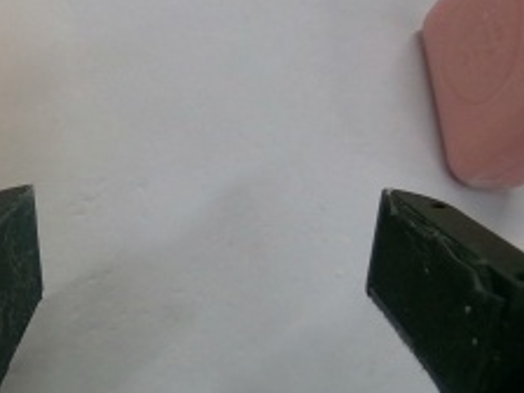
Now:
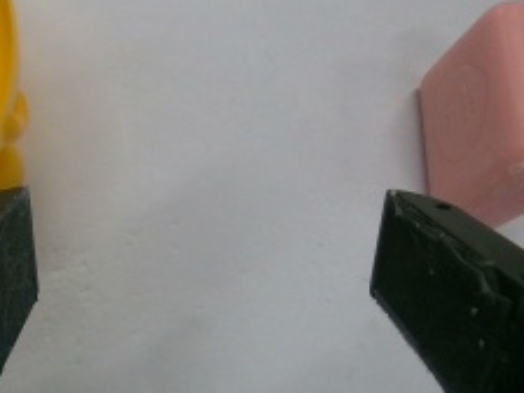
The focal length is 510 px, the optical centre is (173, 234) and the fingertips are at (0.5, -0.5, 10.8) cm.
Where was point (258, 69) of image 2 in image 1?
[234, 5]
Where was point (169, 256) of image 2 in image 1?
[136, 226]
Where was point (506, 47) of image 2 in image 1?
out of view
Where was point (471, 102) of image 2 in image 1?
[496, 29]
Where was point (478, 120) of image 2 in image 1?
[508, 48]
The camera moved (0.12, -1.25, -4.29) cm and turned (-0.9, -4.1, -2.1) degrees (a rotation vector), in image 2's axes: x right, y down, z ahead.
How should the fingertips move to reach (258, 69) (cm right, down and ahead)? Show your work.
Match in image 1: (234, 5)
Lens distortion: small
Corrected for the turn = (234, 5) rotated by (0.9, 4.1, 2.1) degrees = (281, -4)
Disparity in y = -4 − 69 = -73 px
Pixels from centre = -4 − 234 = -238 px
Depth = (focal length × move down − pixels from centre × move ahead) ÷ disparity = (510 × (-1.25) − (-238) × (-4.29)) ÷ (-73) = (-637.5 − 1021.02) ÷ (-73) = -1658.52 ÷ (-73) = 22.7 cm
Right of the camera = (x − centre x) × depth ÷ focal length = (258 − 173) × 22.7 ÷ 510 = 3.8 cm
Down from the camera = (y − centre y) × depth ÷ focal length = (69 − 234) × 22.7 ÷ 510 = -7.3 cm
From the fingertips = (right, down, depth) − fingertips = (3.8, -7.3, 22.7) − (0.5, -0.5, 10.8) = (3.3, -6.8, 11.9) cm
Between the fingers? no
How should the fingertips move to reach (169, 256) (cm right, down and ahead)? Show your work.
Match in image 1: (136, 226)
Lens distortion: small
Corrected for the turn = (136, 226) rotated by (0.9, 4.1, 2.1) degrees = (173, 217)
Disparity in y = 217 − 256 = -39 px
Pixels from centre = 217 − 234 = -17 px
Depth = (focal length × move down − pixels from centre × move ahead) ÷ disparity = (510 × (-1.25) − (-17) × (-4.29)) ÷ (-39) = (-637.5 − 72.93) ÷ (-39) = -710.43 ÷ (-39) = 18.2 cm
Right of the camera = (x − centre x) × depth ÷ focal length = (169 − 173) × 18.2 ÷ 510 = -0.1 cm
Down from the camera = (y − centre y) × depth ÷ focal length = (256 − 234) × 18.2 ÷ 510 = 0.8 cm
From the fingertips = (right, down, depth) − fingertips = (-0.1, 0.8, 18.2) − (0.5, -0.5, 10.8) = (-0.6, 1.3, 7.4) cm
Between the fingers? no
